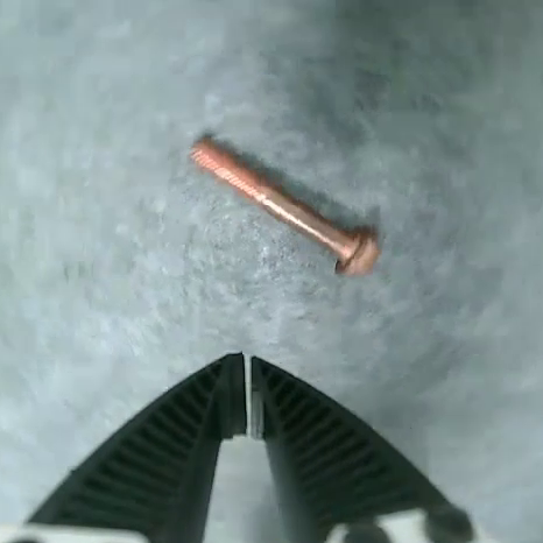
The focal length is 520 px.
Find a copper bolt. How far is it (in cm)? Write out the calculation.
Position in the image: (287, 210)
Opposite edges: (191, 158), (374, 260)
Size in pixels = √((374 - 191)² + (260 - 158)²) = 210 px
Physical size ≈ 7.7 cm
Distance from the camera = focal length · physical size / size in pixels = 520 · 7.7 / 210 = 19.1 cm
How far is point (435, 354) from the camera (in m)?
0.219
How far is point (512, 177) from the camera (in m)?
0.190
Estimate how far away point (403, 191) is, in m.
0.191
